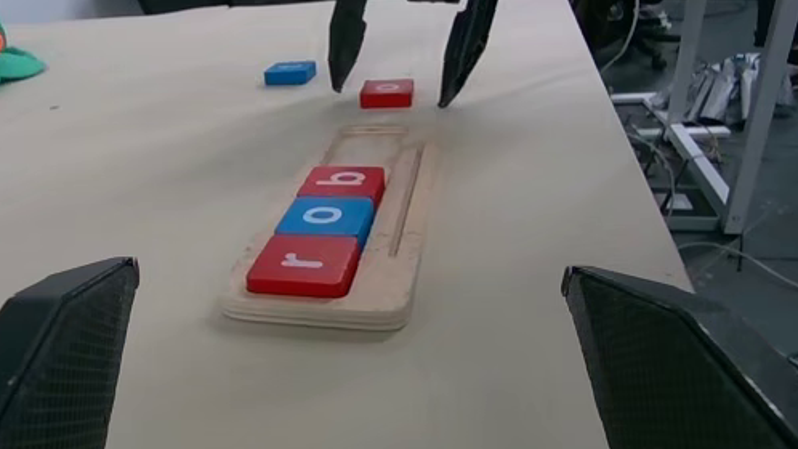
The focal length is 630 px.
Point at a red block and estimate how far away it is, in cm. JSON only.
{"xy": [297, 265], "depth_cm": 20.1}
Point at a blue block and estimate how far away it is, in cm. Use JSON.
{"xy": [311, 215], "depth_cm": 23.0}
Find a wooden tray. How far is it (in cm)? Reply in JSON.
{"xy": [378, 303], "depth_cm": 18.6}
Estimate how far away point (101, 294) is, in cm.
8.6
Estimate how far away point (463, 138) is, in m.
0.315
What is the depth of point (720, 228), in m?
1.452
